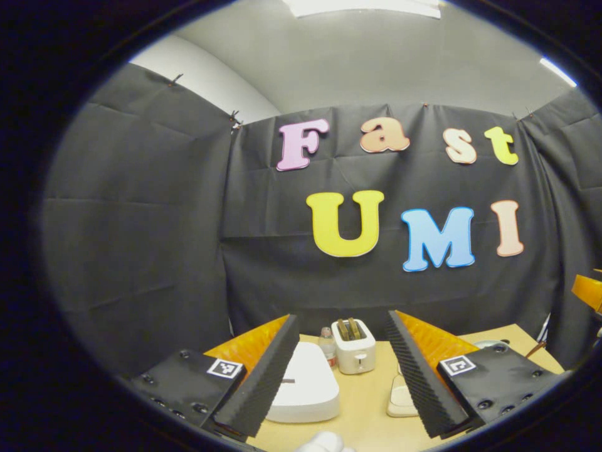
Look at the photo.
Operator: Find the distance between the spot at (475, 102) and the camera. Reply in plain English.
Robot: The camera sees the spot at (475, 102) at a depth of 51.0 inches.
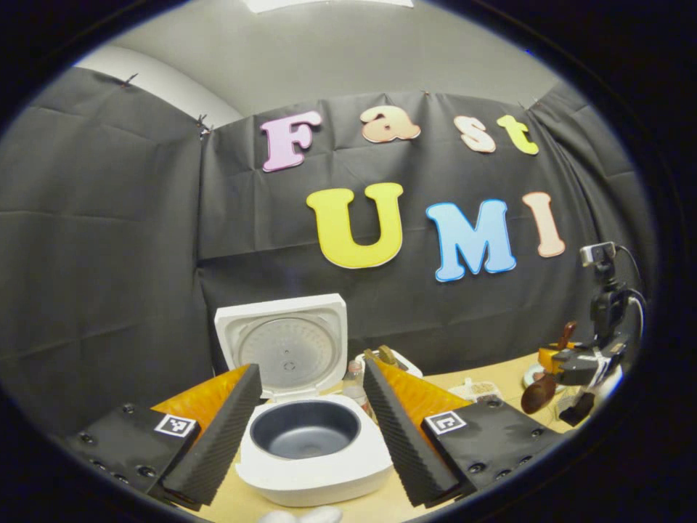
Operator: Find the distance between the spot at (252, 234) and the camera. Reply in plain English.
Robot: The camera sees the spot at (252, 234) at a depth of 34.2 inches.
